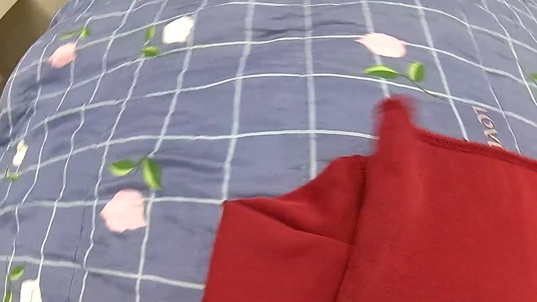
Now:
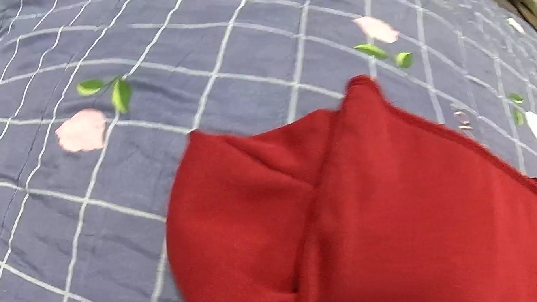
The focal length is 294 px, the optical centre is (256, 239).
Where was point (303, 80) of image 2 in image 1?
[319, 124]
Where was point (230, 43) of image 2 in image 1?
[242, 99]
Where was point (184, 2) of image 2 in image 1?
[190, 60]
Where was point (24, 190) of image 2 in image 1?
[83, 268]
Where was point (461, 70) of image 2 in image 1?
[476, 64]
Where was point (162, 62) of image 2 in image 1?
[182, 133]
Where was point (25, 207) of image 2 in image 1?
[86, 284]
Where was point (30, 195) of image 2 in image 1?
[89, 273]
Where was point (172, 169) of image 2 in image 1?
[210, 240]
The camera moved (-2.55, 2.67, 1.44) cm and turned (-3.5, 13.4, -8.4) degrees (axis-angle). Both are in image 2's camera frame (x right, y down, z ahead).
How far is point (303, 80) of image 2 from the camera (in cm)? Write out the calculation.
Same point in image 1: (319, 124)
Lens distortion: too large to triangulate
Estimated depth ≈ 21.4 cm
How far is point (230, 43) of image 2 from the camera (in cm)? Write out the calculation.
Same point in image 1: (242, 99)
Lens distortion: too large to triangulate
Estimated depth ≈ 21.9 cm
